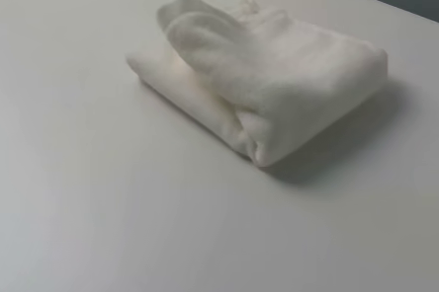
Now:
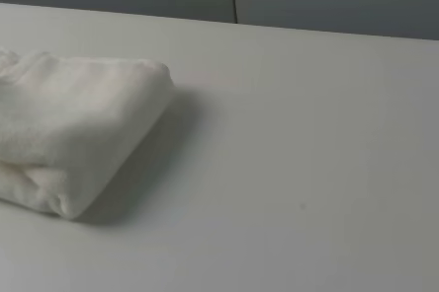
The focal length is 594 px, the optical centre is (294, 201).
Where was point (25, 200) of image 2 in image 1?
[228, 138]
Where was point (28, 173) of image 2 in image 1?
[238, 114]
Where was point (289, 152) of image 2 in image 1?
out of view
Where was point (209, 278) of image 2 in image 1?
[364, 264]
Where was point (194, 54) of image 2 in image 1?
[415, 50]
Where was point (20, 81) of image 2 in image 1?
[255, 31]
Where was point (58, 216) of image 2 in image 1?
[251, 161]
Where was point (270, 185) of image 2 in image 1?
out of view
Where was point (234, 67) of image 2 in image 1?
out of view
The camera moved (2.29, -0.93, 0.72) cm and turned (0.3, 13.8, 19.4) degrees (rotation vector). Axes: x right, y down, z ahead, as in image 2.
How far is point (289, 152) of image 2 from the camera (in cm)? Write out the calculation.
Match in image 1: out of view, so can't triangulate
Estimated depth ≈ 53.1 cm
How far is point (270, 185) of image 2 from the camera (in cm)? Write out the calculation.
Match in image 1: out of view, so can't triangulate
Estimated depth ≈ 50.4 cm
